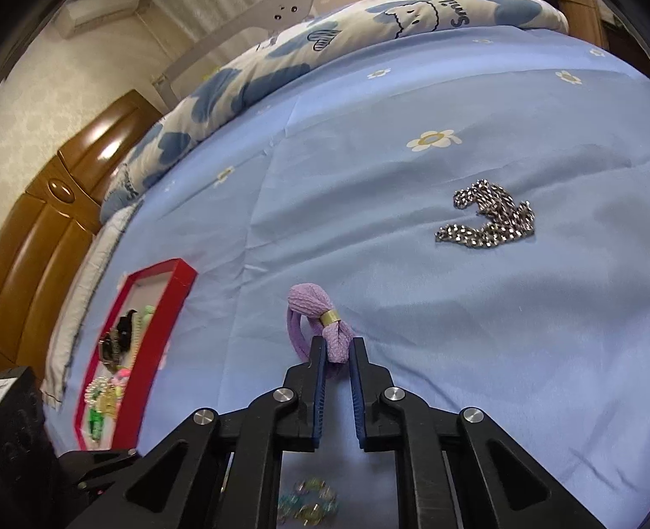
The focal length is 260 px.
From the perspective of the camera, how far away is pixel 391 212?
0.180m

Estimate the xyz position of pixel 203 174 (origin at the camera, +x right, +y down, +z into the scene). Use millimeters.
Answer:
(-254, -191, 482)

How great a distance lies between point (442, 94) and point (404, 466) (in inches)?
14.08

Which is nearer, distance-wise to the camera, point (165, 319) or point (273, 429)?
point (273, 429)

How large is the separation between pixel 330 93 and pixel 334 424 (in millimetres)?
508

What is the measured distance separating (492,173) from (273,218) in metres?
0.195

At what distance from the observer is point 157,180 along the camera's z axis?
2.607 feet

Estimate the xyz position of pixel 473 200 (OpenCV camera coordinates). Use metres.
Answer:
(0.100, -0.044, 0.152)

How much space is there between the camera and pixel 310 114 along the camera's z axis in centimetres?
38.4

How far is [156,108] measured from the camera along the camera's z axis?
1268 millimetres

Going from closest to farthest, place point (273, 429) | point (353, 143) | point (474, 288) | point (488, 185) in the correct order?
point (273, 429) < point (474, 288) < point (488, 185) < point (353, 143)

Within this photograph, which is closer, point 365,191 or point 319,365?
point 319,365

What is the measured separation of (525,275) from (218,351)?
0.211 meters

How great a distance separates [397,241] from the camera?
0.164 meters

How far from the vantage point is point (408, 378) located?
110 millimetres

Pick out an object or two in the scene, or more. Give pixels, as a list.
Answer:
- patterned quilt [329,33]
- beaded chain [308,505]
- purple bow hair tie [319,315]
- silver chain [490,224]

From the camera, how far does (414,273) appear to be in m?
0.144

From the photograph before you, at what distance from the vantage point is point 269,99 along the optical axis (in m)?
0.627
